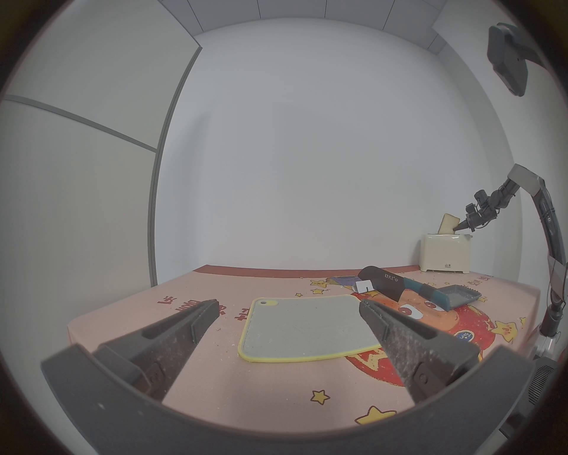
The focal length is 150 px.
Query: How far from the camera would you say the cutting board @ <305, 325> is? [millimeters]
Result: approximately 248 mm
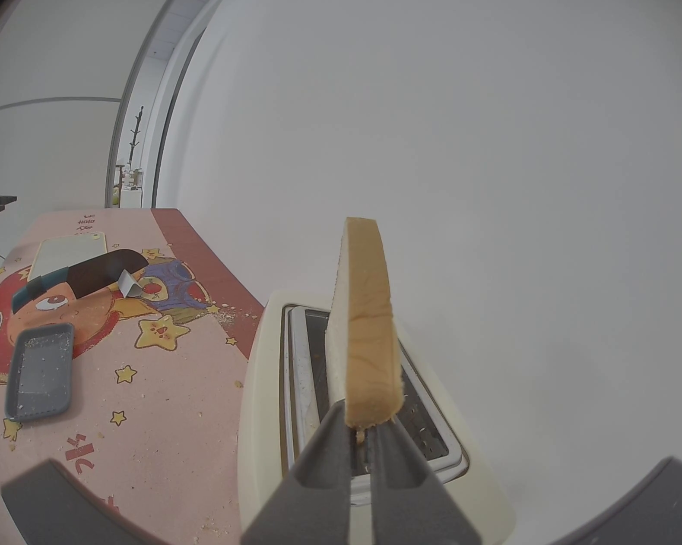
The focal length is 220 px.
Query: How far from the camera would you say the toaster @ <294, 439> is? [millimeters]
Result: approximately 82 mm
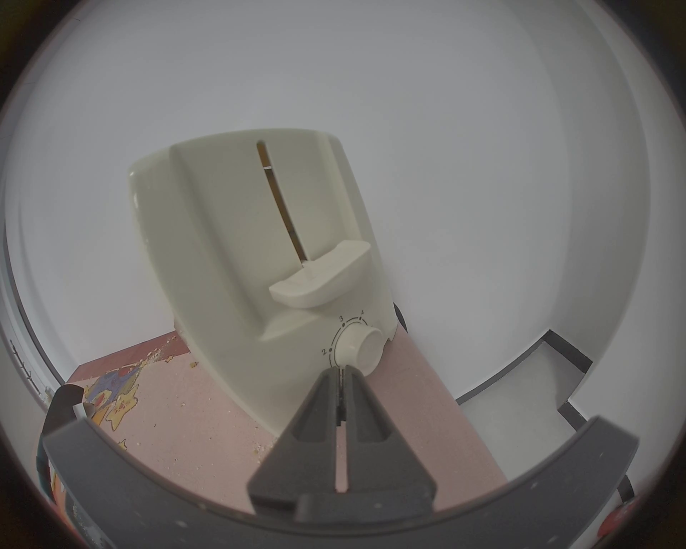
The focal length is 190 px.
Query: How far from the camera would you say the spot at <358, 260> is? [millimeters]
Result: approximately 89 mm
